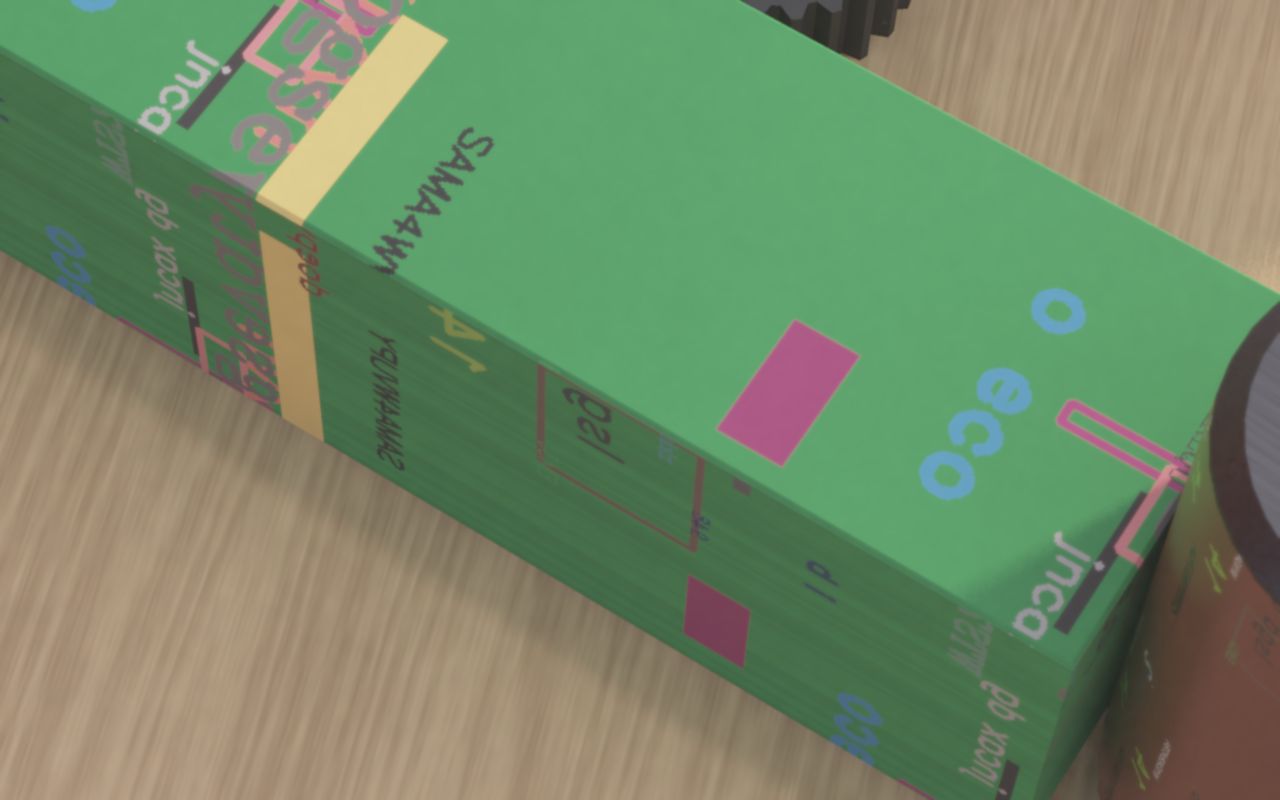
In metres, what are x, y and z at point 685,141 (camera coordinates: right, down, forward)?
(0.007, -0.040, 0.581)

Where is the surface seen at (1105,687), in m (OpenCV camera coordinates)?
(0.074, 0.046, 0.596)

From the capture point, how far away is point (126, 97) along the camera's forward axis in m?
0.58

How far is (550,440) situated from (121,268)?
0.09 metres

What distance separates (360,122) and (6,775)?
12.2cm

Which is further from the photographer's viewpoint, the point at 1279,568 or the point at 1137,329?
the point at 1137,329

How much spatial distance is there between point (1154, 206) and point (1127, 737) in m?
0.12

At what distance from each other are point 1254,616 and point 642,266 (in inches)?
4.56

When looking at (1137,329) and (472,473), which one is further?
(472,473)

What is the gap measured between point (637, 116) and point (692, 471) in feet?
0.19

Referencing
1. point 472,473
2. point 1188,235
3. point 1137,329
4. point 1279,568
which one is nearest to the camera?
point 1279,568

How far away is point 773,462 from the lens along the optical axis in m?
0.56

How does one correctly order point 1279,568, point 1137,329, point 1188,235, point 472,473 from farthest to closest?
point 1188,235 > point 472,473 > point 1137,329 > point 1279,568

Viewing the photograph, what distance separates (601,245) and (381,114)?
41 mm

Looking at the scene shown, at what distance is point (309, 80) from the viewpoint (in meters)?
0.58

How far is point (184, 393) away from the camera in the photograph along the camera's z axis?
2.100 feet

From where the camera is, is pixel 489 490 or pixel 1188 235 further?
pixel 1188 235

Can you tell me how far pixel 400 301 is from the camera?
573 mm

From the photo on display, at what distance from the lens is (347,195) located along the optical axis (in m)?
0.57

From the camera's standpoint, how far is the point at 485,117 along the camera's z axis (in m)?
0.58

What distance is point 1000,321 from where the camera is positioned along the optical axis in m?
0.57

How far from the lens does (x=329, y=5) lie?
591mm

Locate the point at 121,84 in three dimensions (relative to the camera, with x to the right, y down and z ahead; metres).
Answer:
(-0.080, -0.049, 0.583)
